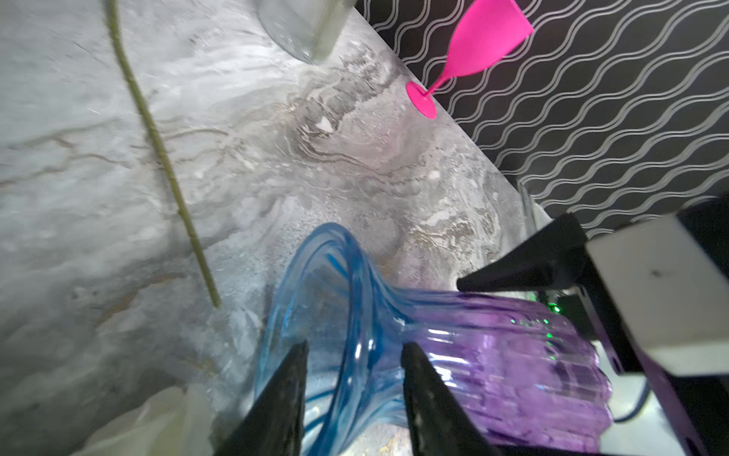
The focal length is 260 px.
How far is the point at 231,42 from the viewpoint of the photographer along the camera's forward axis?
0.24m

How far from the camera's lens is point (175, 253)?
14.5 cm

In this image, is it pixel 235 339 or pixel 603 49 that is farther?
pixel 603 49

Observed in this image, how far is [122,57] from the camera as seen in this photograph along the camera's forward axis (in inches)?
6.79

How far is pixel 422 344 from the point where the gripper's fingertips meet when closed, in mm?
53

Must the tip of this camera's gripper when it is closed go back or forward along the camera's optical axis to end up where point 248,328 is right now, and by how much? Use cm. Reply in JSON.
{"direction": "forward", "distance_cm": 5.8}

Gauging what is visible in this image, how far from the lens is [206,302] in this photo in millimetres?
145

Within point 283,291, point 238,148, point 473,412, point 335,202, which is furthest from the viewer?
point 335,202

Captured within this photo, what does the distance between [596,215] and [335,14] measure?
2.229ft

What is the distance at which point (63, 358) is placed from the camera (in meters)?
0.11

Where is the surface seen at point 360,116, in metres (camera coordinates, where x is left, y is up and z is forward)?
(-0.002, 0.112, 0.316)

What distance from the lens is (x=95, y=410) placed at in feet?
0.35

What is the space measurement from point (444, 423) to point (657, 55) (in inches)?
23.73

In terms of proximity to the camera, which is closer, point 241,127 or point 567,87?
point 241,127

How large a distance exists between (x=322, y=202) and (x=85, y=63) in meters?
0.17

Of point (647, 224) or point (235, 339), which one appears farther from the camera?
point (235, 339)

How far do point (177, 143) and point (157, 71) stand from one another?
58 mm

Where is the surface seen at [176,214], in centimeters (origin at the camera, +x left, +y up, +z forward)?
(11.0, -0.1, 15.4)

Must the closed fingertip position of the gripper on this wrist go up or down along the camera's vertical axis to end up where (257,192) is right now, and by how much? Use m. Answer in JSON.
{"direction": "up", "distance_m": 0.065}

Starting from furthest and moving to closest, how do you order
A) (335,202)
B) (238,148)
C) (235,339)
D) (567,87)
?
(567,87), (335,202), (238,148), (235,339)

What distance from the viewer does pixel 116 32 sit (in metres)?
0.18

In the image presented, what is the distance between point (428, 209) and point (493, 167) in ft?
0.98

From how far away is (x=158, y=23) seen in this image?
0.20 m

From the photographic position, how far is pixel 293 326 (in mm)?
159

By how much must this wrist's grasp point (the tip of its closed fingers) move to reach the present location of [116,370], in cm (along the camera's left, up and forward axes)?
(10.8, -1.6, 2.1)

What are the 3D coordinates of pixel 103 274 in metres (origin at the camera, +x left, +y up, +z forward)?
(0.125, -0.028, 0.125)

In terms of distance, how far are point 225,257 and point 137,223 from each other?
0.05m
